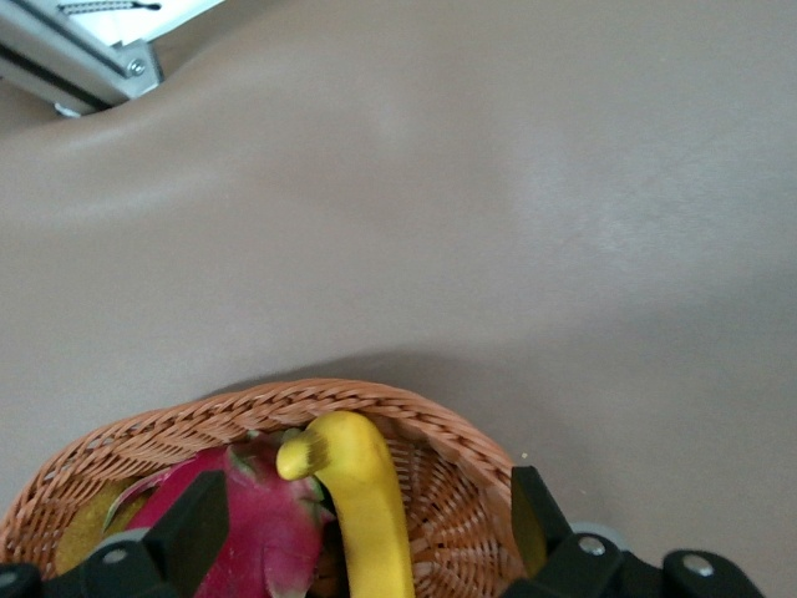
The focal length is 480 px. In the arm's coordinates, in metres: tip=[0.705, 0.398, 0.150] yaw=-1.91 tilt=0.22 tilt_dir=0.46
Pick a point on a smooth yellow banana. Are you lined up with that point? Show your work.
Smooth yellow banana: at (341, 449)
Spot straight below the gripper: (404, 423)
Offset right in the picture ≈ -0.026 m
Offset up in the picture ≈ -0.007 m
Picture right, in the arm's axes = (cos(yaw), sin(yaw)) = (cos(-1.91), sin(-1.91)) = (-0.333, -0.943)
Picture up, in the arm's axes = (-sin(yaw), cos(yaw)) = (0.943, -0.333)
Move = offset right * picture right + offset up * picture up = -0.026 * (-0.333, -0.943) + (-0.007) * (0.943, -0.333) = (0.002, 0.027) m
Goal = tip + move = (0.705, 0.398) + (0.002, 0.027) = (0.707, 0.425) m
Distance to move = sqrt(0.002^2 + 0.027^2) = 0.027 m
Lined up (within 0.02 m)? 0.027 >= 0.02, so no
